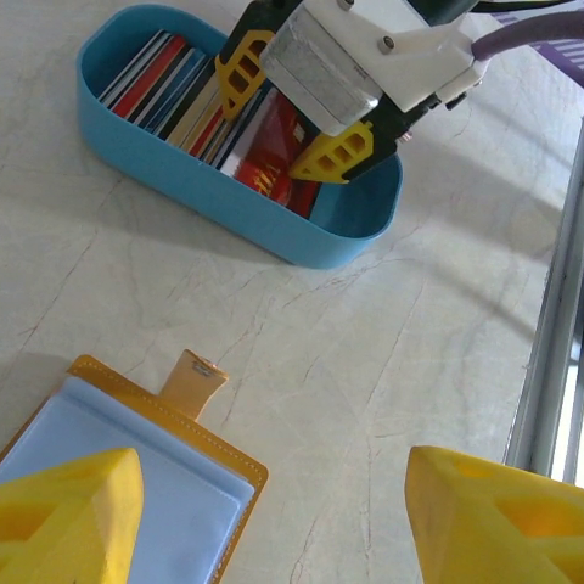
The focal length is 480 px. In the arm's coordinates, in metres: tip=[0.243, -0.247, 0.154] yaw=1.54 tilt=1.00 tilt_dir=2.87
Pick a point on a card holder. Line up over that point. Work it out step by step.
Card holder: pixel (184, 497)
Going straight down, the gripper lands at: (165, 518)
Error right in the image ~ 0.008 m
Error up in the image ~ 0.009 m
Image right, in the arm's axes = (cos(yaw), sin(yaw)) = (cos(1.54), sin(1.54)) = (0.031, 1.000)
Image up, in the arm's axes = (-sin(yaw), cos(yaw)) = (-1.000, 0.031)
Move = error right * image right + error up * image up = 0.008 * (0.031, 1.000) + 0.009 * (-1.000, 0.031) = (-0.009, 0.008) m
New position = tip + move = (0.243, -0.247) + (-0.009, 0.008) = (0.234, -0.239) m
Length of the move = sqrt((-0.009)**2 + 0.008**2) = 0.012 m
Lined up to begin with (within 0.02 m)? 0.012 < 0.02, so yes
